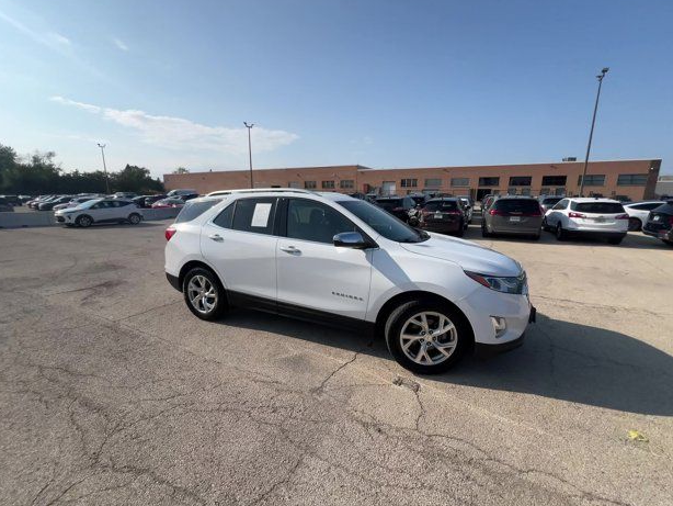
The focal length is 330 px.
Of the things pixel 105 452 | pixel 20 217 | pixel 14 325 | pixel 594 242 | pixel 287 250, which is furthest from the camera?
pixel 20 217

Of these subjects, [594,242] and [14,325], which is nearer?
[14,325]

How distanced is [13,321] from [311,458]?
196 inches

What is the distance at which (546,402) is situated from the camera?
9.56 ft

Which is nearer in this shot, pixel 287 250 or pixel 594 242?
pixel 287 250

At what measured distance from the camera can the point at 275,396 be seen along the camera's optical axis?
2.96 metres

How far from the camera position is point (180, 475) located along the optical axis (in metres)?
2.13

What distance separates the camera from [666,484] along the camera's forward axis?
6.82ft

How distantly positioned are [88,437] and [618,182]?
226 ft

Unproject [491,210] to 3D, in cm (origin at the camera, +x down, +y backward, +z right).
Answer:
(-163, -1254, 590)

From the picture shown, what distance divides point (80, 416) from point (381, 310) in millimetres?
2722

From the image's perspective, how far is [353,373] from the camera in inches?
131

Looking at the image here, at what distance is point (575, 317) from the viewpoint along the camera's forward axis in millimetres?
4813

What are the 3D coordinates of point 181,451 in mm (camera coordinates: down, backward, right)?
(1386, -2332, -1083)

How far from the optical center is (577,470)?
219 centimetres

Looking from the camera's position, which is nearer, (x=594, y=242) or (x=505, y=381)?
(x=505, y=381)

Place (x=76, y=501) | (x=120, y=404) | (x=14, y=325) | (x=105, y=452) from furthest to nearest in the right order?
1. (x=14, y=325)
2. (x=120, y=404)
3. (x=105, y=452)
4. (x=76, y=501)

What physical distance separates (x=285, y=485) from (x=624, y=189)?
6821 centimetres

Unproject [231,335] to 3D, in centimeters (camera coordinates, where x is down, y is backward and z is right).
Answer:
(104, -419, -132)

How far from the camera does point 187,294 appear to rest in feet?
15.5

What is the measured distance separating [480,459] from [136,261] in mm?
9159

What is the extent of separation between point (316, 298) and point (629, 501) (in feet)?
9.26

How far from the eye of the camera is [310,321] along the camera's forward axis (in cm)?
384
